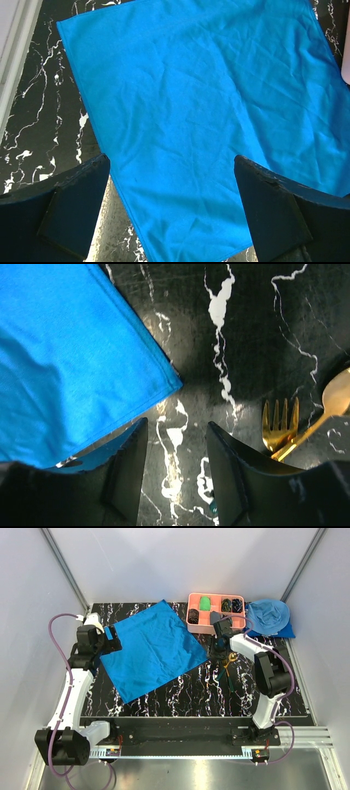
Give the distance from the end effector fingertips to the napkin near (191, 109). No need to be exact.
=> 0.23 m
